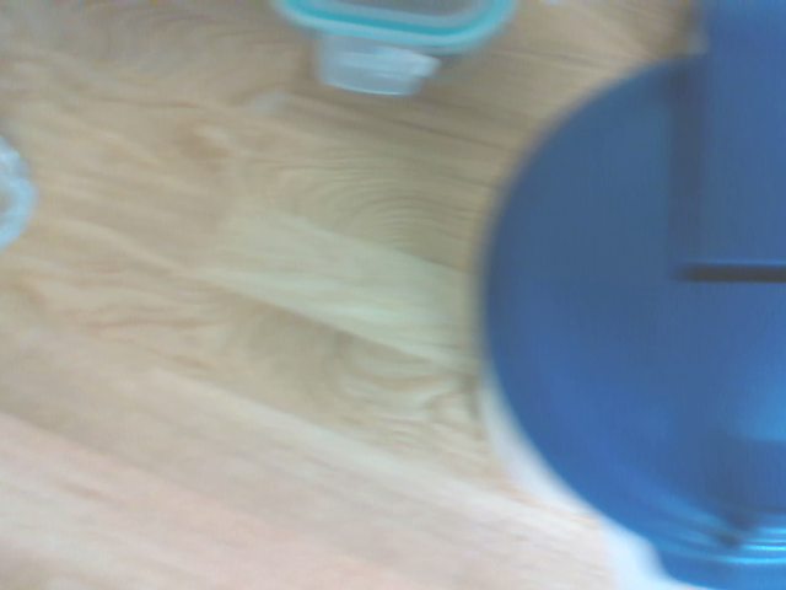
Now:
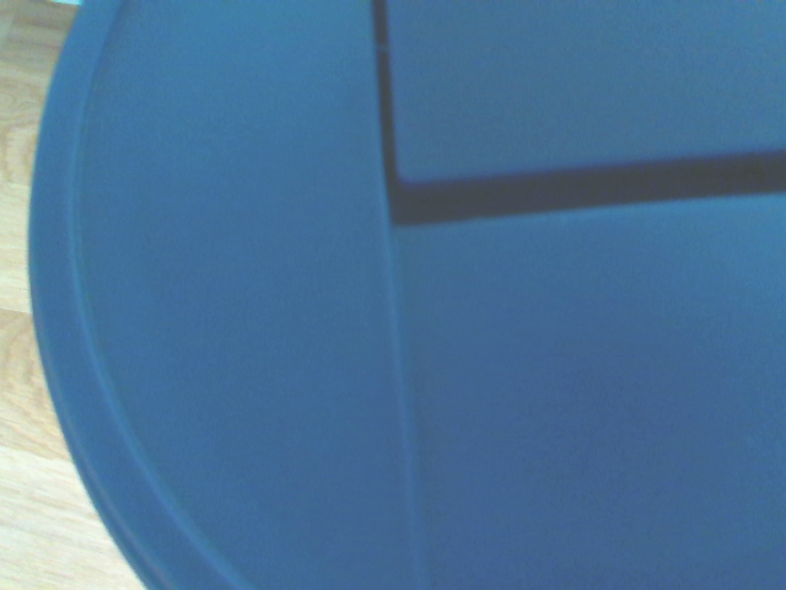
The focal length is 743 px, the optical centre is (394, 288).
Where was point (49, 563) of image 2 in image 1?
[276, 489]
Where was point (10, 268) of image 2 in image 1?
[263, 270]
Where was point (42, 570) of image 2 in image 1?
[270, 494]
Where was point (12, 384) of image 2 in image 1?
[259, 355]
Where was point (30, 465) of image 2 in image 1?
[267, 415]
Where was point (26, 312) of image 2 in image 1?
[272, 304]
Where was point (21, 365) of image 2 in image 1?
[266, 342]
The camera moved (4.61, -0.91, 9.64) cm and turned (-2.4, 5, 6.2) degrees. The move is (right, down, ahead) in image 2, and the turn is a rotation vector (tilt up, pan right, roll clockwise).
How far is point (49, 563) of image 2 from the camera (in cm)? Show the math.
In image 1: (276, 489)
Lens distortion: small
Corrected for the turn = (276, 489) rotated by (2.4, -5, -6.2) degrees = (231, 474)
Disparity in x = 231 - 49 = 182 px
Pixels from centre = 231 - 394 = -163 px
Depth = (focal length × move right - pixels from centre × move ahead) / disparity = (743 × 4.61 - (-163) × 9.64) / 182 = (3425.23 - (-1571.32)) / 182 = 4996.55 / 182 = 27.5 cm
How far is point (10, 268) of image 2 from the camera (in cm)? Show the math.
In image 1: (263, 270)
Lens distortion: small
Corrected for the turn = (263, 270) rotated by (2.4, -5, -6.2) degrees = (192, 256)
Disparity in x = 192 - 10 = 182 px
Pixels from centre = 192 - 394 = -202 px
Depth = (focal length × move right - pixels from centre × move ahead) / disparity = (743 × 4.61 - (-202) × 9.64) / 182 = (3425.23 - (-1947.28)) / 182 = 5372.51 / 182 = 29.5 cm
